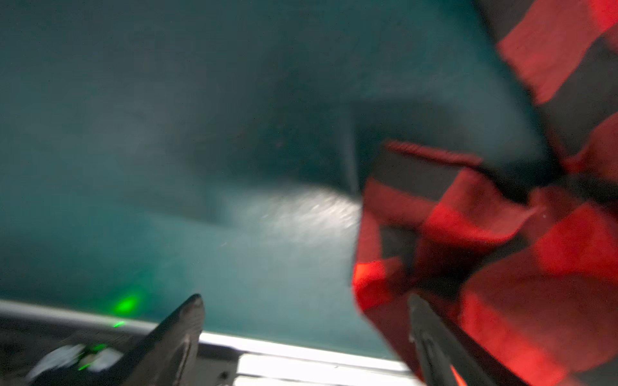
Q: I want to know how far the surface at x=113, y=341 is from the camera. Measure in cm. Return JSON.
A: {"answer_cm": 15.6}
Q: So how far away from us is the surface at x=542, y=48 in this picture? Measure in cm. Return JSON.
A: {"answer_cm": 9.0}
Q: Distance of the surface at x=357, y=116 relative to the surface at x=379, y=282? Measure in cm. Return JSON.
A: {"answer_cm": 9.9}
